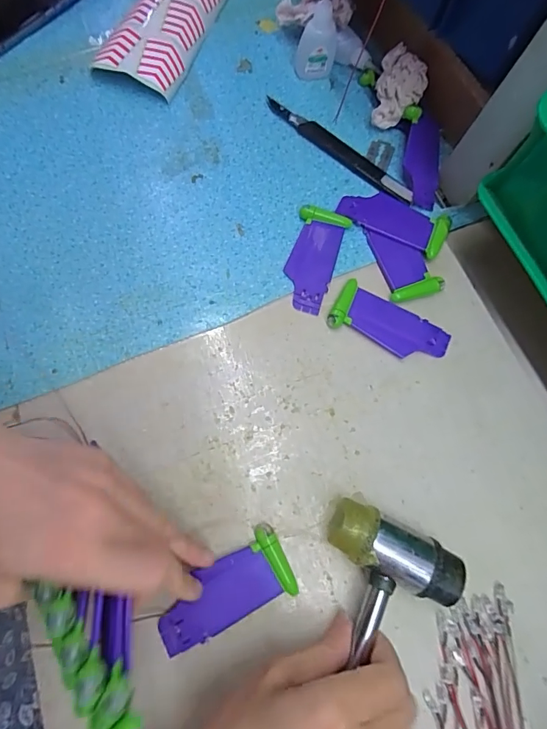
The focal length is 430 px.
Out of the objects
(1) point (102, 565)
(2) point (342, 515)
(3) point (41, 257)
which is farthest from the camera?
(3) point (41, 257)

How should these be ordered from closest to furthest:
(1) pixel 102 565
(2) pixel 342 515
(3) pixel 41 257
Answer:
(1) pixel 102 565 → (2) pixel 342 515 → (3) pixel 41 257

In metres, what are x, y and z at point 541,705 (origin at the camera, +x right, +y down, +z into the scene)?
(0.157, 0.199, 0.303)

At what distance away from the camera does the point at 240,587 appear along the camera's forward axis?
0.963 feet

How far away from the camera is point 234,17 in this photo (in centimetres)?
40.9

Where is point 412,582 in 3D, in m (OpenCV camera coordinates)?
(0.081, 0.126, 0.286)

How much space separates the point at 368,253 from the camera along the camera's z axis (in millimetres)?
361

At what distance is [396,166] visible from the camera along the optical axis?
1.263 feet

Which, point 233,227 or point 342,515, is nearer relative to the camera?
point 342,515

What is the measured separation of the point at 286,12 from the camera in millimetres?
375

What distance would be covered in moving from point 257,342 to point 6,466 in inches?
7.33

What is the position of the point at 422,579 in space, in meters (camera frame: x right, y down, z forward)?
(0.085, 0.122, 0.280)

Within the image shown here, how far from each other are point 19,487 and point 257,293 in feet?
0.690

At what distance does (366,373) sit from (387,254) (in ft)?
0.335

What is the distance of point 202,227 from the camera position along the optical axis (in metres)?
0.353

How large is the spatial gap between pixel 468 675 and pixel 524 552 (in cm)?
8.3

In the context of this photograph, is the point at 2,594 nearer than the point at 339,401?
Yes

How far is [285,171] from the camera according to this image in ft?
1.224

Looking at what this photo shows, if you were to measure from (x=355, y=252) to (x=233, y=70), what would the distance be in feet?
0.735

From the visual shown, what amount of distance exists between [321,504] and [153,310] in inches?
7.43

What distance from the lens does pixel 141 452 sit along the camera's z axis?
31.0 centimetres

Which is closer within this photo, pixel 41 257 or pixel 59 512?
pixel 59 512

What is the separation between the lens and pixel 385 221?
36.1cm
